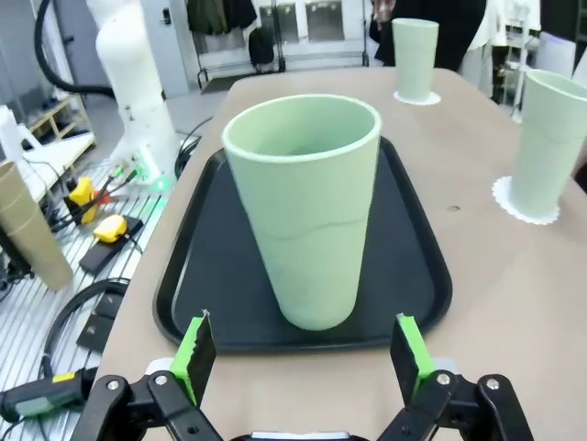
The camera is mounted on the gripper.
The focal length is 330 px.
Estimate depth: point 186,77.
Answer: around 3.646 m
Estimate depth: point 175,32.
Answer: around 3.194 m
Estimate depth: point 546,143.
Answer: around 0.260 m
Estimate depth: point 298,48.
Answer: around 3.596 m
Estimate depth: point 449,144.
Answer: around 0.455 m
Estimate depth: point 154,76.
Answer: around 0.627 m
